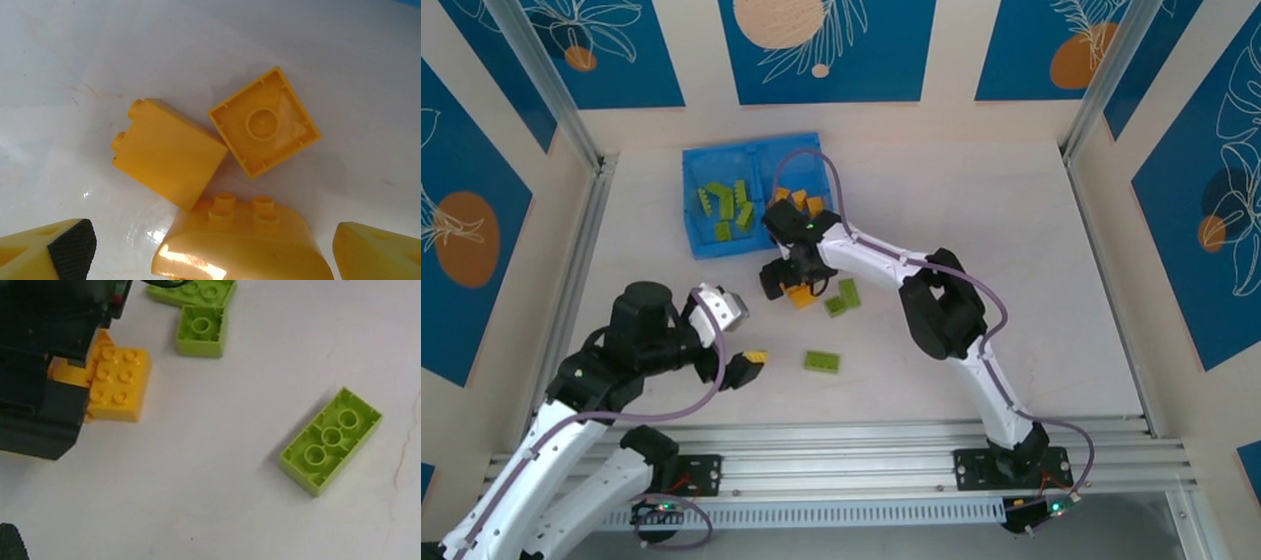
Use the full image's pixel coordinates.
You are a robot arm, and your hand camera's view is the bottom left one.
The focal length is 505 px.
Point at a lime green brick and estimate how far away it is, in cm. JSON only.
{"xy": [332, 439], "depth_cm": 31.6}
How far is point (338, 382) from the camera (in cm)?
35.2
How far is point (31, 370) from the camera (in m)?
0.241
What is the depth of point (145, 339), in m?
0.377
